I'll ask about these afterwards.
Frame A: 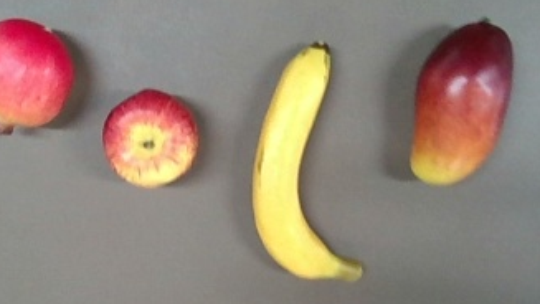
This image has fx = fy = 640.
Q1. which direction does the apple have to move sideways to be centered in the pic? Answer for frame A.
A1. Right.

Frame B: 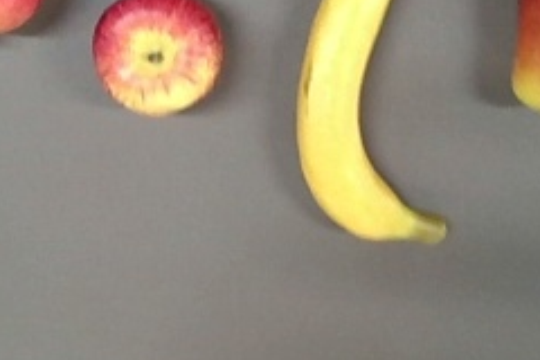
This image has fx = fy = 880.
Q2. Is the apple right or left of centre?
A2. Left.

